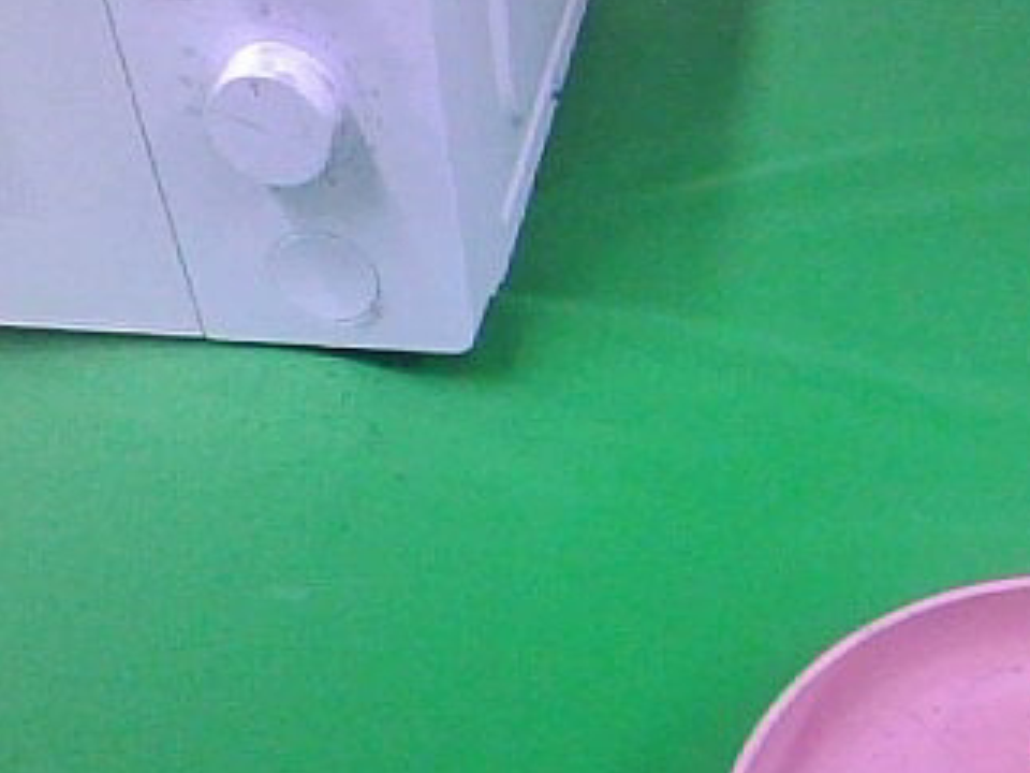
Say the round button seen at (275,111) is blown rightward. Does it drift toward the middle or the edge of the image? the middle
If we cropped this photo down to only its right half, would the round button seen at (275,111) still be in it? no
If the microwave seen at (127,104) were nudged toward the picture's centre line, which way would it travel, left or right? right
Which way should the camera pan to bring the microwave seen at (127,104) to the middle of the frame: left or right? left
